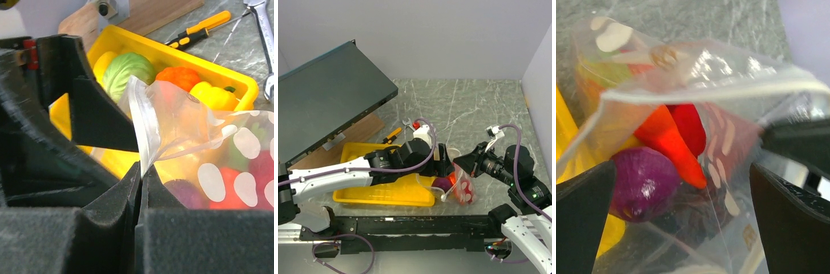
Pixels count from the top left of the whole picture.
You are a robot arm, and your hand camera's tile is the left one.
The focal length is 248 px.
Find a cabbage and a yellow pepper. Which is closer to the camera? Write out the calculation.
Cabbage: pixel (129, 68), depth ≈ 41.6 cm
Yellow pepper: pixel (213, 95), depth ≈ 32.8 cm
Depths: 32.8 < 41.6
Closer: yellow pepper
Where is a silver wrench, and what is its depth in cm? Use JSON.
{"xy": [272, 52], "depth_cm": 37.5}
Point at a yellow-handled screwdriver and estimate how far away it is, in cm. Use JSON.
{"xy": [199, 28], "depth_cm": 45.2}
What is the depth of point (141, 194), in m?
0.097
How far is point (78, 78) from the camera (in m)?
0.213
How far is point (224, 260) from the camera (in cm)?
2.9
